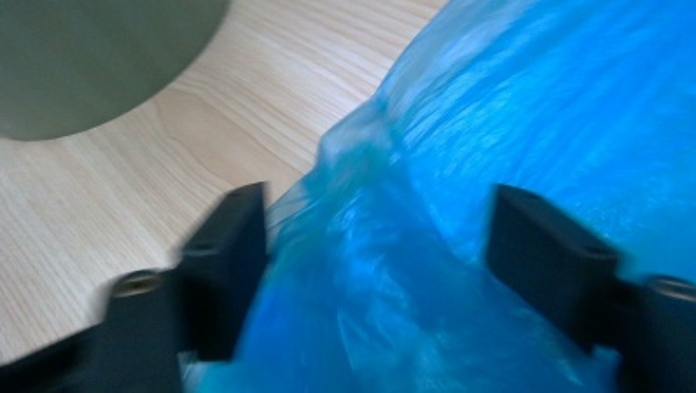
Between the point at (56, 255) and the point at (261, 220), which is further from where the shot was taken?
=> The point at (56, 255).
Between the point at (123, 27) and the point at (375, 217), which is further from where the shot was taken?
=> The point at (123, 27).
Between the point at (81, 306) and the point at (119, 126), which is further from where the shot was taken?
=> The point at (119, 126).
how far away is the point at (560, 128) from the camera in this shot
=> 122 mm.
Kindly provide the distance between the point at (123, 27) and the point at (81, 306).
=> 113 mm.
